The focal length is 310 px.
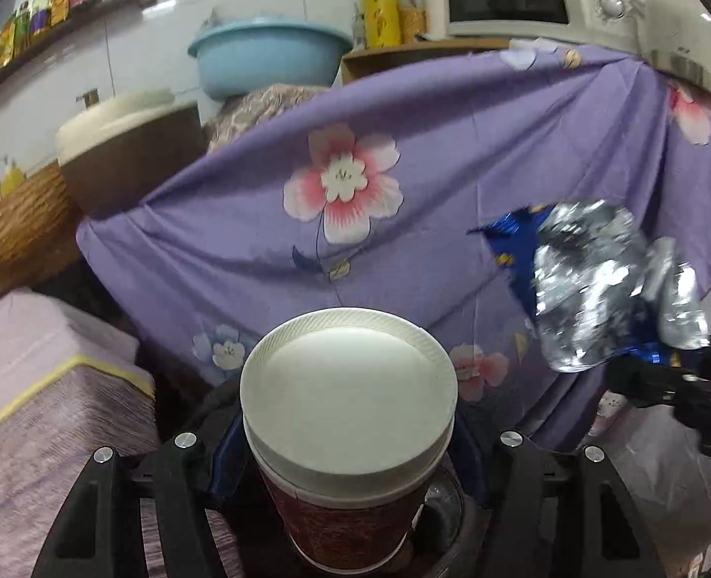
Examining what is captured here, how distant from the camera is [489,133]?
300mm

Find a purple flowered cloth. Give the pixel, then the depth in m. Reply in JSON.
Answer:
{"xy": [448, 175], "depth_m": 0.337}

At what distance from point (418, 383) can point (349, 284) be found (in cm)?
36.9

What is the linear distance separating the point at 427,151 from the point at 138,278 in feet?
1.532

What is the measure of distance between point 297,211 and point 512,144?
28.8 cm

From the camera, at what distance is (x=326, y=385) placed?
3.24 inches

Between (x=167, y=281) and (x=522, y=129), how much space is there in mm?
545

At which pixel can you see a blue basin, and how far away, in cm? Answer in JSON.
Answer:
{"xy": [269, 55], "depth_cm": 40.6}

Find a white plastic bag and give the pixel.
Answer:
[658, 490]

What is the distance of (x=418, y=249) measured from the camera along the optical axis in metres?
0.402

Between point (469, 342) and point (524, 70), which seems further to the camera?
point (469, 342)

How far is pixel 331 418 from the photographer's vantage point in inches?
2.91

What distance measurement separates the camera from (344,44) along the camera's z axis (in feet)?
1.557

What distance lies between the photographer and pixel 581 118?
243mm

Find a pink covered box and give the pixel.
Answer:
(24, 405)

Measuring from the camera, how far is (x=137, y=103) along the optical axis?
1.034 ft

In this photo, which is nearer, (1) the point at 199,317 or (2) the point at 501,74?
(2) the point at 501,74

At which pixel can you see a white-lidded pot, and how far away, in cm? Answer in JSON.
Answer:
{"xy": [124, 130], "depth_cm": 29.2}

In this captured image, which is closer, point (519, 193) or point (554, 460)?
point (554, 460)

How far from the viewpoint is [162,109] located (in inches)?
13.31

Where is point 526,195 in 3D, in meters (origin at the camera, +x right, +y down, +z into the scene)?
(0.205, -0.114, 0.316)

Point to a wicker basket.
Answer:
(24, 215)

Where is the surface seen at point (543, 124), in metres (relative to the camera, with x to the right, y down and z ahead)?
(0.220, -0.194, 0.272)
